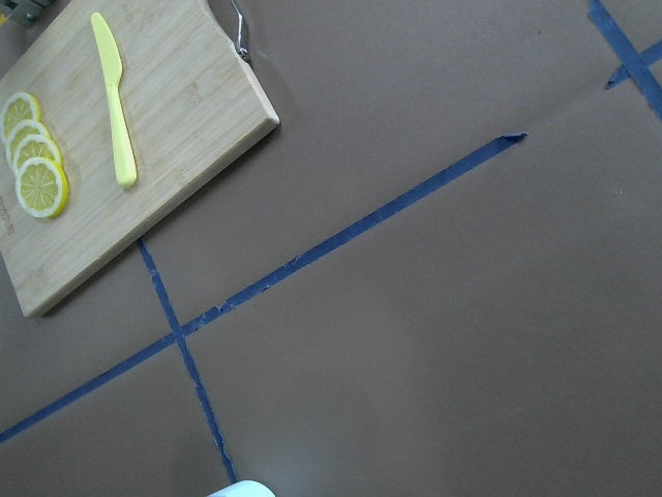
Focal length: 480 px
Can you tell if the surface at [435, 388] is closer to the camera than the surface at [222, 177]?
Yes.
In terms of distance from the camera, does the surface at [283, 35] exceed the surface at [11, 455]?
No.
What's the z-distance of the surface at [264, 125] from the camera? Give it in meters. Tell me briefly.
About 0.379 m.
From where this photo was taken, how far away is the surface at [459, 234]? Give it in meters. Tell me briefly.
I'd estimate 0.330 m.
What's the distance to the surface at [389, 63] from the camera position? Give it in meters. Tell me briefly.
I'd say 0.355 m.
